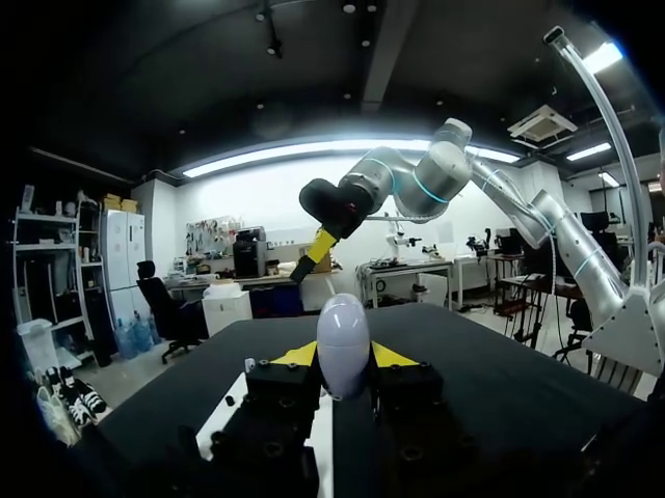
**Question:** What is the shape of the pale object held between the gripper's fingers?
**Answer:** It is rounded and elongated, like an egg.

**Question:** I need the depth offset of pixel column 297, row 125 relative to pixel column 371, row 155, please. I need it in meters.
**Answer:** 2.20 m farther.

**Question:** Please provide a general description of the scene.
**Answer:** The photo shows a robotics workshop or laboratory with a dark ceiling and white walls, seen through a wide-angle lens. A gripper in the foreground holds a smooth, pale object above a black-covered table, while a silver robot arm extends in from the right. Shelves, desks, chairs and assorted equipment are arranged around the room.

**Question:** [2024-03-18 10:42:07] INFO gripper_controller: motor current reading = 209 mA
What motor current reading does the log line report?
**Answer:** 209 mA

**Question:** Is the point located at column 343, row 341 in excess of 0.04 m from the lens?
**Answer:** yes

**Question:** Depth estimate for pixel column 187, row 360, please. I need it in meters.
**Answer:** 0.35 m from the camera.

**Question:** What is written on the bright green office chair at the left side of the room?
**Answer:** The office chair there is black, not green.

